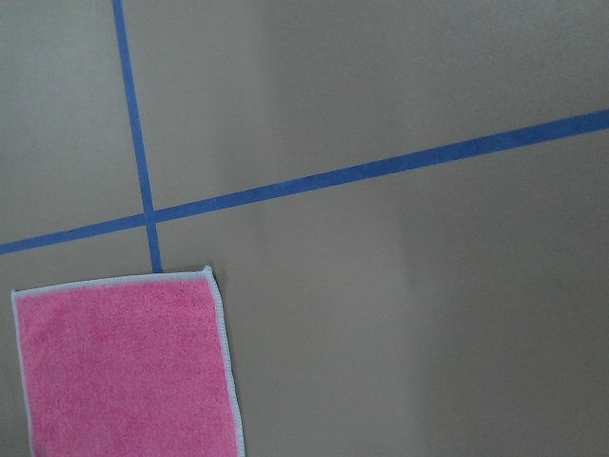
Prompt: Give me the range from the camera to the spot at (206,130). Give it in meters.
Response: 0.338 m

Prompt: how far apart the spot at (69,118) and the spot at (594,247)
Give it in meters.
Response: 0.416 m

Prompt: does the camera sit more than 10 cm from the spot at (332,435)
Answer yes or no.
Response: Yes

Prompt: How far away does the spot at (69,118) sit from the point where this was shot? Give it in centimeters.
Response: 39.5 cm

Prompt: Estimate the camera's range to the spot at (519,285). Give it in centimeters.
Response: 25.6 cm

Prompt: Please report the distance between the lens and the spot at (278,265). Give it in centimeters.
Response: 31.8 cm

